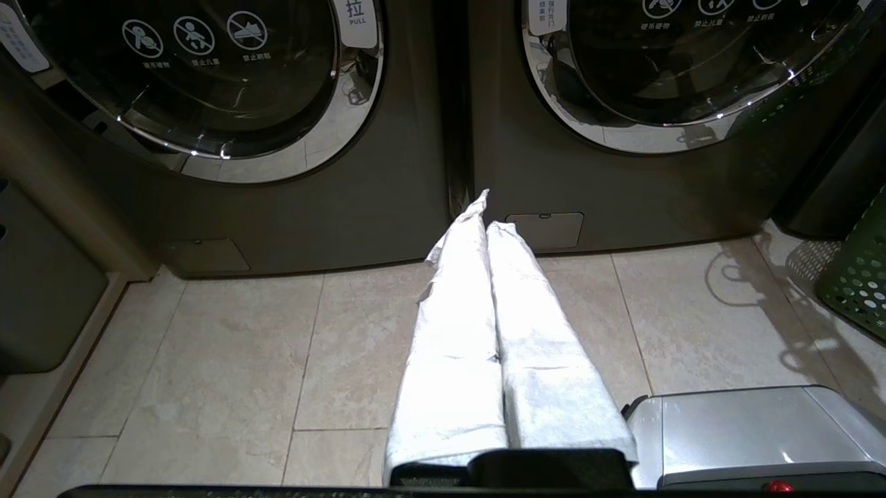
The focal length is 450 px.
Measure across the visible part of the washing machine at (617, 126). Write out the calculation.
True span ≈ 66.7 cm
Edge pixels: (472, 126), (833, 126)
Span in the image = 833 − 472 = 361 px
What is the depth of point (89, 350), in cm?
99.7
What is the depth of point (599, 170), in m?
0.864
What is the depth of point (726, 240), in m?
1.061
